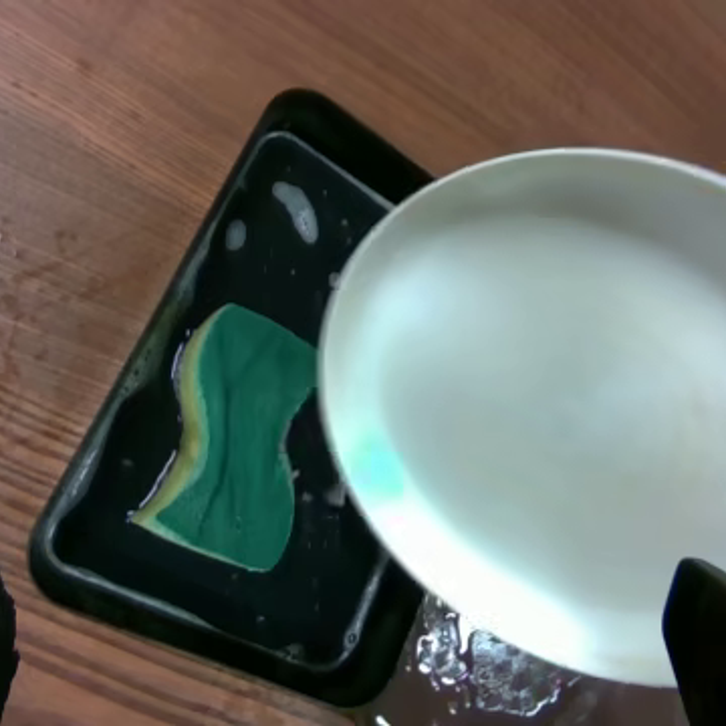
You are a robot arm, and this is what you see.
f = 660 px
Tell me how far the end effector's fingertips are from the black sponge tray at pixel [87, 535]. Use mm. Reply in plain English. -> Straight-line range from the fingertips to the black sponge tray: 244 millimeters.
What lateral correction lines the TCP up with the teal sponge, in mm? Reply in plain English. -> The side offset from the fingertips to the teal sponge works out to 52 millimeters to the left.
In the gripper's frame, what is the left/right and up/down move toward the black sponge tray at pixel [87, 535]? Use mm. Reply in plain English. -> Aligning the claw with the black sponge tray at pixel [87, 535] in the gripper frame takes 118 millimeters to the left and 133 millimeters down.
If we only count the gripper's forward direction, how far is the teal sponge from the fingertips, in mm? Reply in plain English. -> The remaining forward travel before the fingers are even with the teal sponge is 199 millimeters.
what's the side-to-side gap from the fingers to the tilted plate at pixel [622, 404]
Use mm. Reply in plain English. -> Seen from the wrist camera, the tilted plate is offset from the fingertips by 91 millimeters to the right.
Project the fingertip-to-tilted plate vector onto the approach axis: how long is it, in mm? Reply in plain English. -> Looking down the gripper's axis, the fingertips are behind the tilted plate by 113 millimeters.
